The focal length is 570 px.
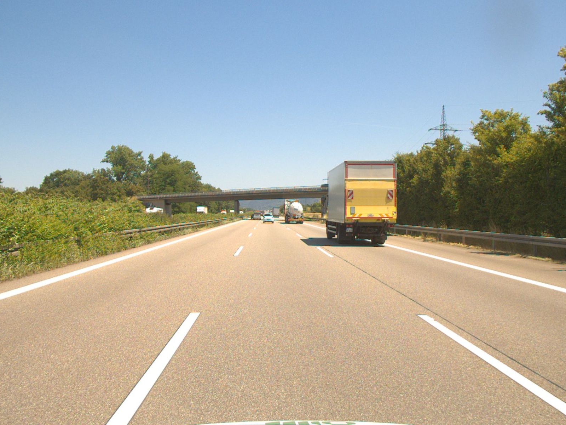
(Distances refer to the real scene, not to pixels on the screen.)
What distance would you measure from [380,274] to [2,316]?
8.97 meters

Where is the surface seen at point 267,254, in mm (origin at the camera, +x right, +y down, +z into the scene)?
(-577, 1487, 21470)

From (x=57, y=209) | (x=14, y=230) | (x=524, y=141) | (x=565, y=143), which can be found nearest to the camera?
(x=14, y=230)

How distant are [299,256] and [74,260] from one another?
759cm

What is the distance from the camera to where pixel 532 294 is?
11040 mm

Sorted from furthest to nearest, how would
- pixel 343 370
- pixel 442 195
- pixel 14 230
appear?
pixel 442 195 > pixel 14 230 > pixel 343 370

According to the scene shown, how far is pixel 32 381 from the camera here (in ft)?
16.9

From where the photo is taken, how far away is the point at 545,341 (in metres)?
7.02

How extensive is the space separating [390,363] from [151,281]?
7875mm

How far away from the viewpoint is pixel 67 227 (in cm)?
1745

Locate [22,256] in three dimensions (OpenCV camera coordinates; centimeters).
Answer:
(-610, 99, 1336)

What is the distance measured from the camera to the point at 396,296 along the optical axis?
34.7ft

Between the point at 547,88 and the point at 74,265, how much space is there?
877 inches

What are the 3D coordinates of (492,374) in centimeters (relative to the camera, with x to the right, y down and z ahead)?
(205, 151, 561)

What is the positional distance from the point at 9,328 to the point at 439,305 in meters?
6.60

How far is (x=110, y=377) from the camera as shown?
17.5 feet

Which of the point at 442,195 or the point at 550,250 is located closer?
the point at 550,250

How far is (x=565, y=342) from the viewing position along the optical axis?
703 centimetres

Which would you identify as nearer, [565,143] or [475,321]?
[475,321]

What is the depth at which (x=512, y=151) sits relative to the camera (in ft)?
101

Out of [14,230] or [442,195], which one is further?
[442,195]

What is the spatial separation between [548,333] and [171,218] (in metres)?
35.9

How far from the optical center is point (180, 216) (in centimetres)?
4946
